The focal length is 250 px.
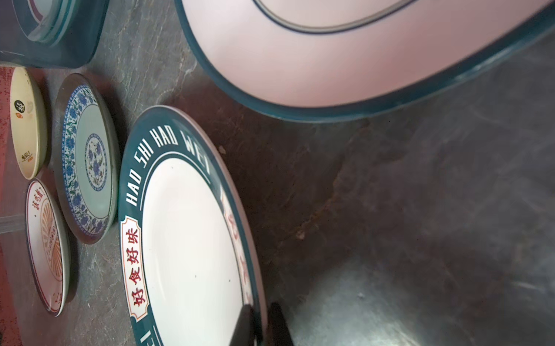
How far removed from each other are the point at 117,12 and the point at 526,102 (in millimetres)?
259

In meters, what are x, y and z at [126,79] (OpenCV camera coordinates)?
(-0.126, -0.072, 0.197)

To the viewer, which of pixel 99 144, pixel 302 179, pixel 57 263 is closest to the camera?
pixel 302 179

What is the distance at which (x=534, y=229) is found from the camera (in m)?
0.079

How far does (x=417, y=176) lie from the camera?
0.308 ft

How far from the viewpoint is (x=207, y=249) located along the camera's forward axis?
144mm

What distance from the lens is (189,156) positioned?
0.134 meters

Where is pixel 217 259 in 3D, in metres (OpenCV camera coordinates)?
(-0.035, 0.046, 0.139)

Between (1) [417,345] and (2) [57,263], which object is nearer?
(1) [417,345]

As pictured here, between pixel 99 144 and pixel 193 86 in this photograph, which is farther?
pixel 99 144

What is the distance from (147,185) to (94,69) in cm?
14.7

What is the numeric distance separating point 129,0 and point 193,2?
10.4 cm

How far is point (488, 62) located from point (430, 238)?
0.054 metres

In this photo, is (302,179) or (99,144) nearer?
(302,179)

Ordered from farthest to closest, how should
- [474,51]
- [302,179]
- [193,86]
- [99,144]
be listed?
[99,144] → [193,86] → [302,179] → [474,51]

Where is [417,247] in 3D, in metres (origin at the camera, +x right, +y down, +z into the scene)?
(0.050, 0.026, 0.095)

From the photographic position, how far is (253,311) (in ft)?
0.275

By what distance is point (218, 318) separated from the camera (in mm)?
141

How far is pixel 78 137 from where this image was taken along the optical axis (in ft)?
0.829

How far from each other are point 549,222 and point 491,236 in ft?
0.043

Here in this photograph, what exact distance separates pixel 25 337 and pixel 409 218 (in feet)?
2.780

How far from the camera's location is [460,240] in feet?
0.290

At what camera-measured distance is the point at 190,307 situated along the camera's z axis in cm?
15.9
